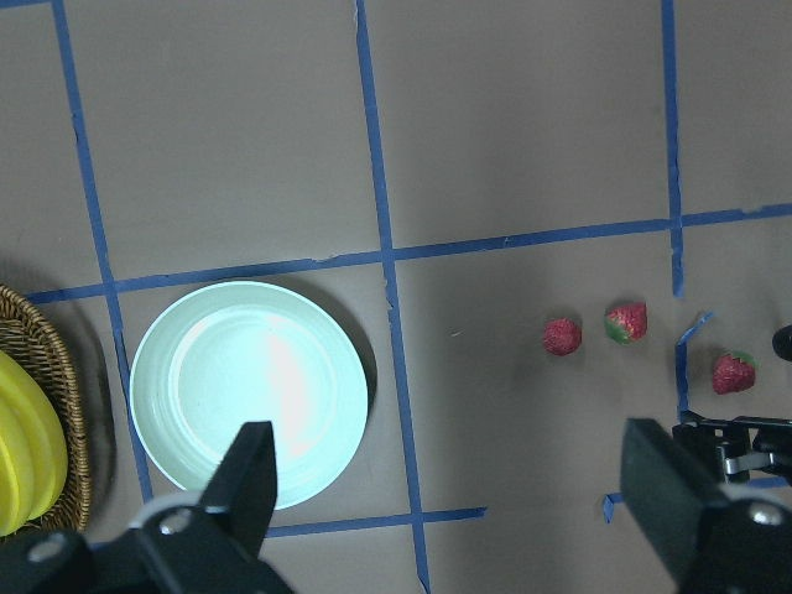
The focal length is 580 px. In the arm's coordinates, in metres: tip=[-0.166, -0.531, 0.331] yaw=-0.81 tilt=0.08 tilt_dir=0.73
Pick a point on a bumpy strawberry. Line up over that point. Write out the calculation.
Bumpy strawberry: at (625, 321)
Spot straight below the gripper: (428, 293)
Offset right in the image ≈ 0.157 m
Offset up in the image ≈ -0.022 m
Image right, in the arm's axes = (cos(yaw), sin(yaw)) = (cos(-0.81), sin(-0.81)) = (0.689, -0.724)
Image up, in the arm's axes = (-sin(yaw), cos(yaw)) = (0.724, 0.689)
Move = offset right × image right + offset up × image up = 0.157 × (0.689, -0.724) + (-0.022) × (0.724, 0.689) = (0.092, -0.129) m
Target = tip + move = (-0.166, -0.531) + (0.092, -0.129) = (-0.074, -0.660) m
Distance to move = √(0.092² + (-0.129)²) = 0.158 m
Already lined up (within 0.02 m)? 0.158 ≥ 0.02, so no
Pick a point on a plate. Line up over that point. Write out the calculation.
Plate: at (243, 352)
Spot straight below the gripper: (428, 293)
Offset right in the image ≈ -0.158 m
Offset up in the image ≈ -0.047 m
Image right, in the arm's axes = (cos(yaw), sin(yaw)) = (cos(-0.81), sin(-0.81)) = (0.689, -0.724)
Image up, in the arm's axes = (-sin(yaw), cos(yaw)) = (0.724, 0.689)
Move = offset right × image right + offset up × image up = -0.158 × (0.689, -0.724) + (-0.047) × (0.724, 0.689) = (-0.143, 0.082) m
Target = tip + move = (-0.166, -0.531) + (-0.143, 0.082) = (-0.309, -0.449) m
Distance to move = √((-0.143)² + 0.082²) = 0.165 m
Already lined up (within 0.02 m)? 0.165 ≥ 0.02, so no
